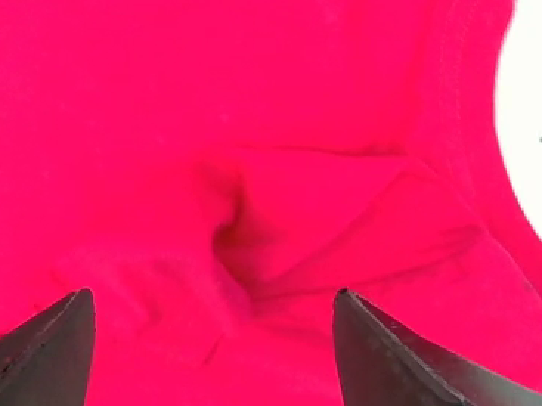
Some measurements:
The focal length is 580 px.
how far is the red fabric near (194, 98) in front of gripper along the direction its pointing
A) 49.8 cm B) 26.1 cm C) 13.7 cm
=> C
What's the left-right separation from the fingertips to the red fabric?
=> Left by 0.9 cm
